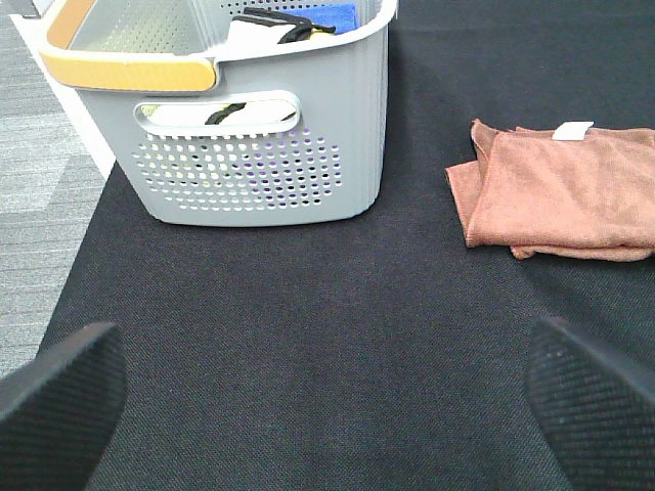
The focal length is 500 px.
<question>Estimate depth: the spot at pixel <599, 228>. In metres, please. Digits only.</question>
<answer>0.377</answer>
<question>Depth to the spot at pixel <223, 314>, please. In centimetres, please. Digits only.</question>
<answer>39.3</answer>
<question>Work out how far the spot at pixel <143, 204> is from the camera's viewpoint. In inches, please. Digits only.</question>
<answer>17.6</answer>
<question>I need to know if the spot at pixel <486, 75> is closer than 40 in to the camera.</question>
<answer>Yes.</answer>
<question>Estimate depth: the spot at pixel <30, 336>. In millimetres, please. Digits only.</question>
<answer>1131</answer>
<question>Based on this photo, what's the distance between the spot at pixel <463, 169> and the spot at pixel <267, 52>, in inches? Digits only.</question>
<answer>8.8</answer>
